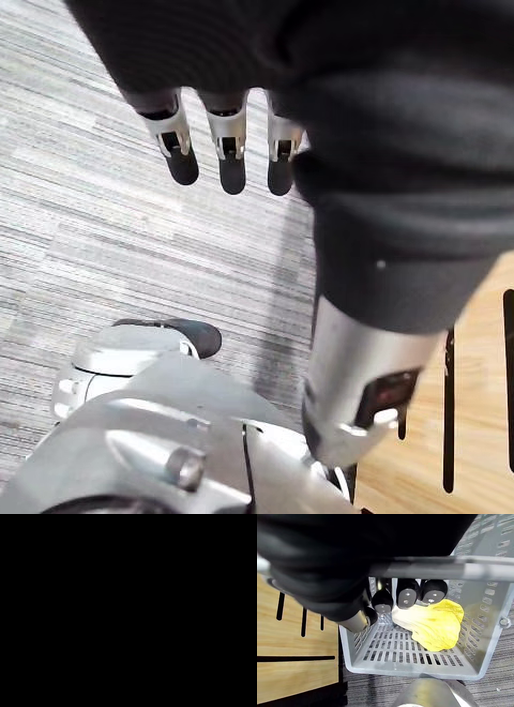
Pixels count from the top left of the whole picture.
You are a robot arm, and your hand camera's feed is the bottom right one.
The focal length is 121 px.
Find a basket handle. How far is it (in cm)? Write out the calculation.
Position in the image: (449, 568)
Opposite edges: (441, 579), (442, 557)
Apparent size = sqrt((442 - 441)^2 + (579 - 557)^2) = 22 px
Real size: about 1.2 cm
Depth = focal length * real size / apparent size = 121 * 1.2 / 22 = 6.6 cm
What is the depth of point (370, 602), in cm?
9.8
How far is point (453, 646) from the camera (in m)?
0.294
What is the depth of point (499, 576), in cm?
6.7
